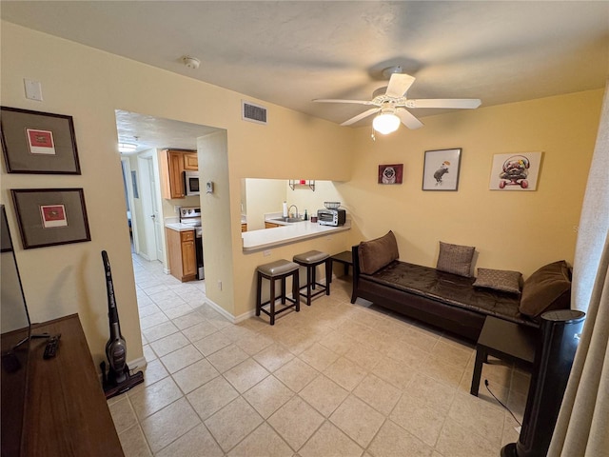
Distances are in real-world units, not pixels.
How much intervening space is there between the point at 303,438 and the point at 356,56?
267cm

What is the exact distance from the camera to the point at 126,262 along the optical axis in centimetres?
201

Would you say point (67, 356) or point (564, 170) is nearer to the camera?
point (67, 356)

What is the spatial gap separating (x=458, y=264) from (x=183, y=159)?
4458 millimetres

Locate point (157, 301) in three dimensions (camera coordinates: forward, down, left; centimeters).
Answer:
(340, 103, 207)

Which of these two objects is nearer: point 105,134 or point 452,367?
point 105,134

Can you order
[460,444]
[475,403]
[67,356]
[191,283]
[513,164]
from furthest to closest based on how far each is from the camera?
[191,283]
[513,164]
[475,403]
[460,444]
[67,356]

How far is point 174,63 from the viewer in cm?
191

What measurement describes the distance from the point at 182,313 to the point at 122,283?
4.10 feet

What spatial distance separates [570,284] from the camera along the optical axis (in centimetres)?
195

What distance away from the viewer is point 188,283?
405 centimetres

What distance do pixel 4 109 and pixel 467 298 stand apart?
395 cm

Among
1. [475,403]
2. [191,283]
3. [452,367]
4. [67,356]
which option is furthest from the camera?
[191,283]

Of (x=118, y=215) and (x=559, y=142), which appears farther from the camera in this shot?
(x=559, y=142)

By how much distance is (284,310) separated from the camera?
312 cm

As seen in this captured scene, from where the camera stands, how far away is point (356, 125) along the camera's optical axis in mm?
3875

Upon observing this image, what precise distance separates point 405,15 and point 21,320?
2597 millimetres

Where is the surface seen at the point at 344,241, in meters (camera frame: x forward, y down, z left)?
(4.37, 0.23, -0.73)

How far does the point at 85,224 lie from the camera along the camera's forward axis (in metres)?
1.77

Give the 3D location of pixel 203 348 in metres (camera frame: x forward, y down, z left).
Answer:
(2.43, 1.21, 1.02)

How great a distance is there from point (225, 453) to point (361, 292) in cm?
221

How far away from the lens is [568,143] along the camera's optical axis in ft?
8.07

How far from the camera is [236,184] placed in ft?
8.64
